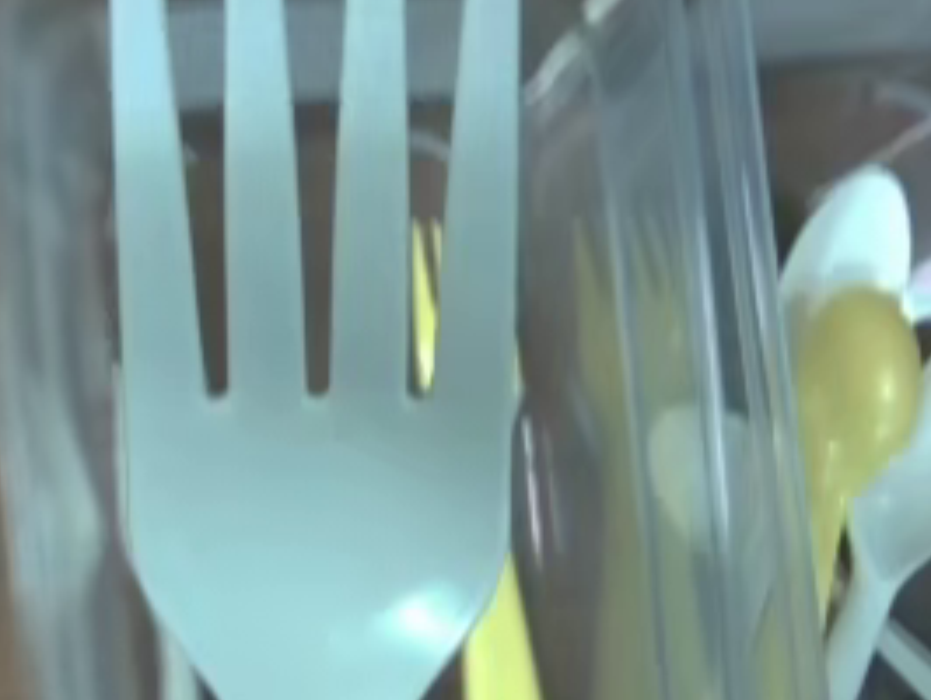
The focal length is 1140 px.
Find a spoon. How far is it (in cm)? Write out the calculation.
Position in the image: (862, 348)
Opposite edges: (803, 449), (901, 449)
Apparent span = 901 - 803 = 98 px
Physical span ~ 2.6 cm
Depth = focal length * physical span / apparent span = 1140 * 2.6 / 98 = 30.2 cm
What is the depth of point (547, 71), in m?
0.310
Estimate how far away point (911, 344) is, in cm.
30.4
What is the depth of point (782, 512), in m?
0.311
